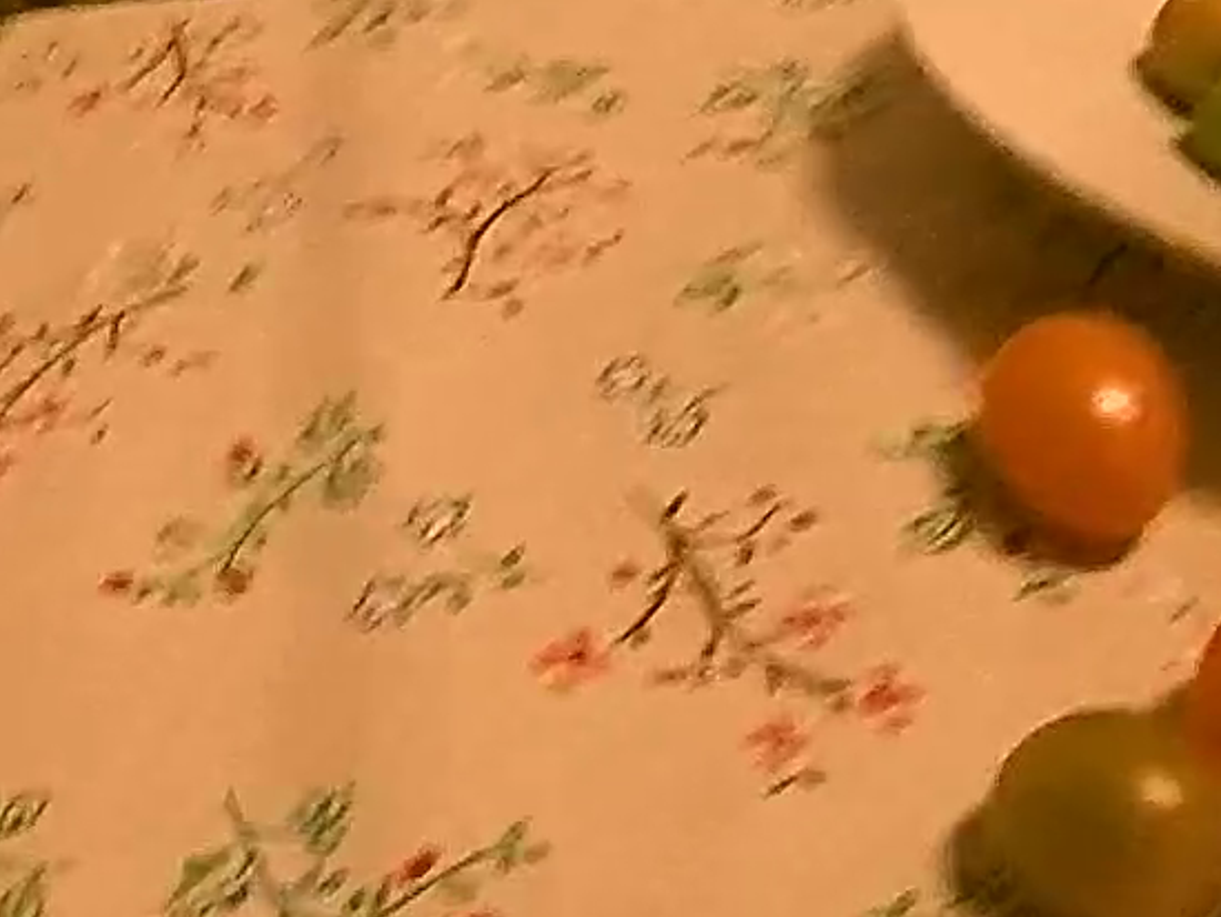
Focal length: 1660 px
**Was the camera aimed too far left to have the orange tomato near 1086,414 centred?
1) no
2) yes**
2

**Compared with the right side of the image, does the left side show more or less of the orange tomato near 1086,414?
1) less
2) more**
1

